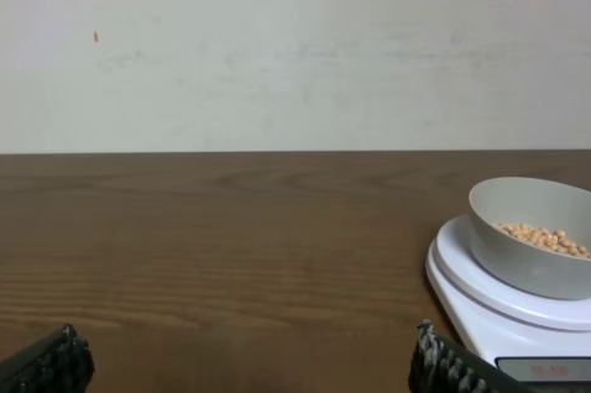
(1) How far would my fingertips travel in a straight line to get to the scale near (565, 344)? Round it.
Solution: 11 inches
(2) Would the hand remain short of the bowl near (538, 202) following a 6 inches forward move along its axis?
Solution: yes
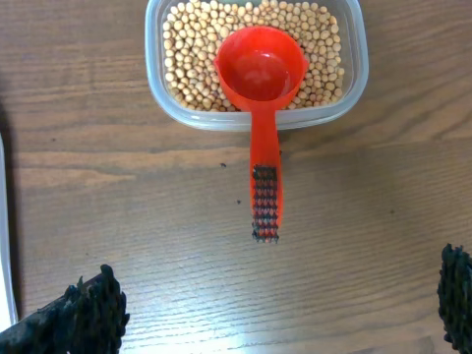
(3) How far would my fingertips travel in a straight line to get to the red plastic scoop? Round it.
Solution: 7 inches
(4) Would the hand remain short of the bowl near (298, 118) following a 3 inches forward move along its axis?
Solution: yes
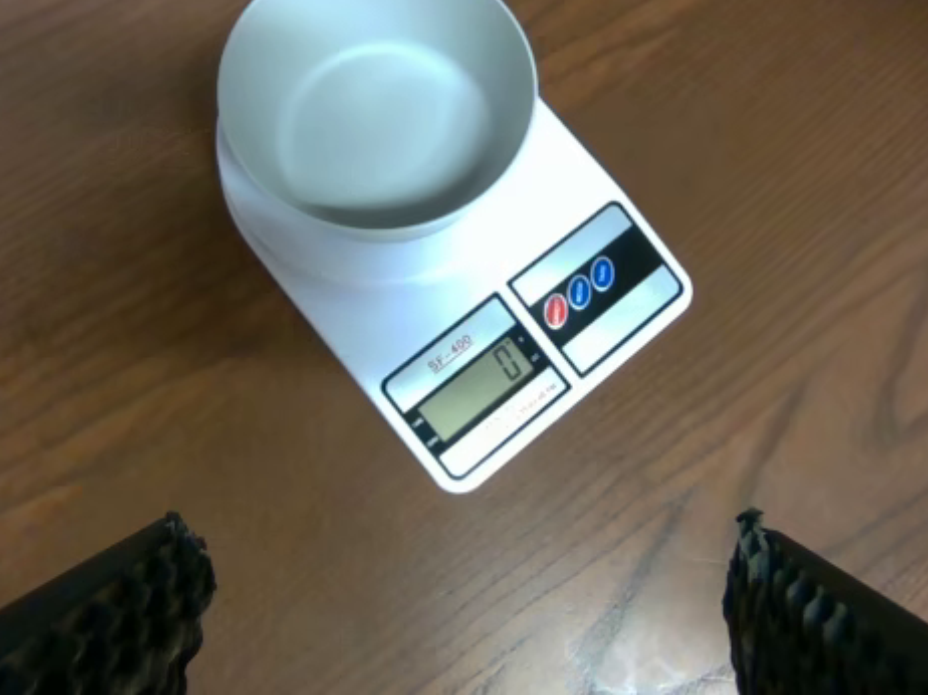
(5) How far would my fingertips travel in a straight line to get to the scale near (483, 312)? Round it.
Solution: 8 inches
